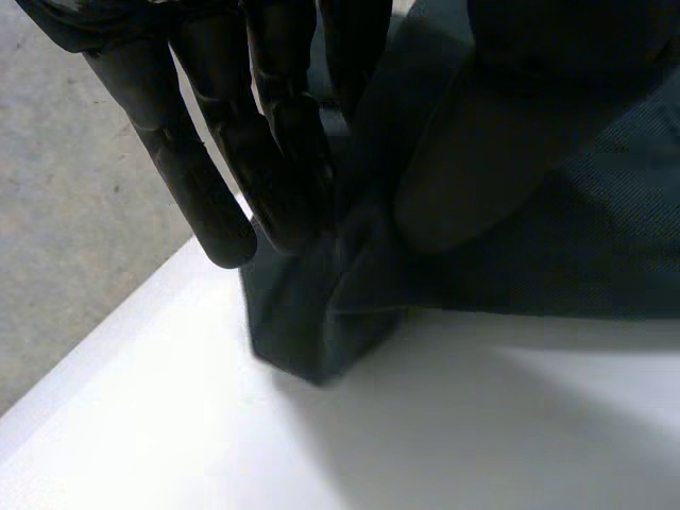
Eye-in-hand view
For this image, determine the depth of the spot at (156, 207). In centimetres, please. 51.3 centimetres
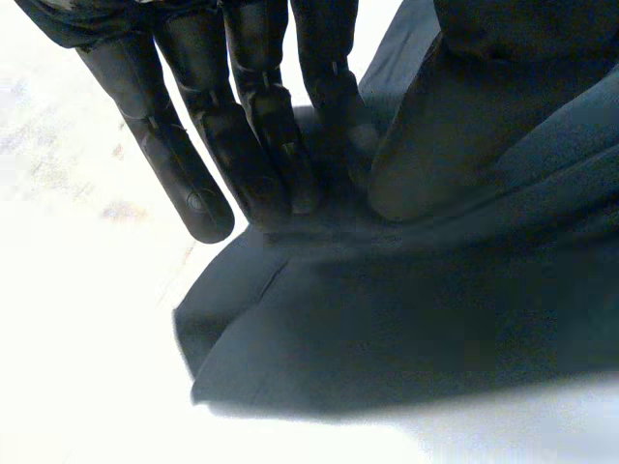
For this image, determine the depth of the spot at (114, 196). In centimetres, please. 47.6 centimetres
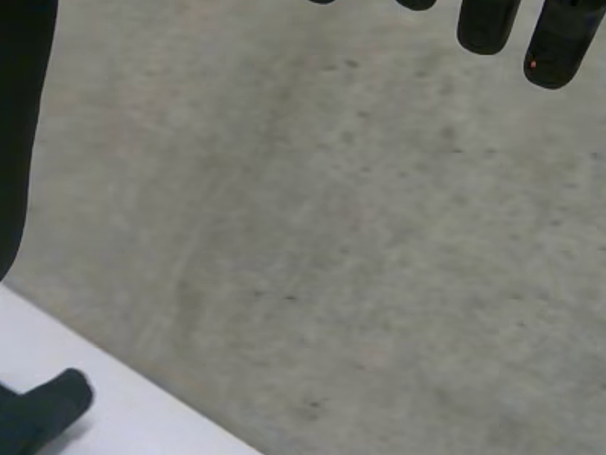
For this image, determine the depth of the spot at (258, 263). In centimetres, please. 67.5 centimetres
